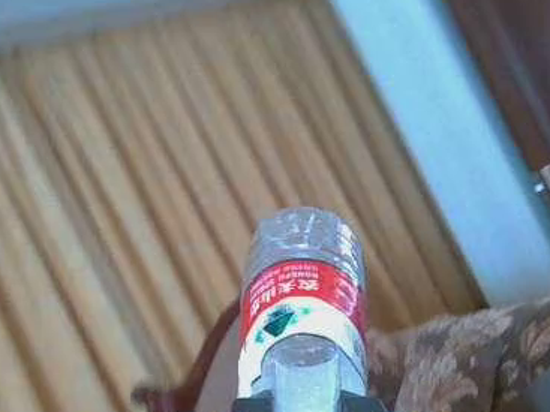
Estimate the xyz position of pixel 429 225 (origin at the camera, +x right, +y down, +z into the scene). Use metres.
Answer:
(0.810, 0.106, 3.111)

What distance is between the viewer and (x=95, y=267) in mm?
2230

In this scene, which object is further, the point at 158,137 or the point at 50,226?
the point at 158,137

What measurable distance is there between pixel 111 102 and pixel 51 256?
2.404 feet

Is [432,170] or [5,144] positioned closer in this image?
[5,144]

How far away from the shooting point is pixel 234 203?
264.7 centimetres

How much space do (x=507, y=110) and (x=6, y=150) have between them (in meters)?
1.847

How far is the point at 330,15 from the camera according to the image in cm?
324.5

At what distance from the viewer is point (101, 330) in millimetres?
2156

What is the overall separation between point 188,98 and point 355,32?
2.587 feet

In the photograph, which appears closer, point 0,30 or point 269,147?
point 0,30

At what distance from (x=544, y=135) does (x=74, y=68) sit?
187.0 centimetres

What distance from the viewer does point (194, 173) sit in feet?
8.569

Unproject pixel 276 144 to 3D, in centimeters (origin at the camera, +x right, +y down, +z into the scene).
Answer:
(0.7, -28.5, 285.0)

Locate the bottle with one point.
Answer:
[303,301]

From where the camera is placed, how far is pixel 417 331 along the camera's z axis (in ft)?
5.964

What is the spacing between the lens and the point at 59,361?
2079mm

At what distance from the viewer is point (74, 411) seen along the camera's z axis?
2.050 meters
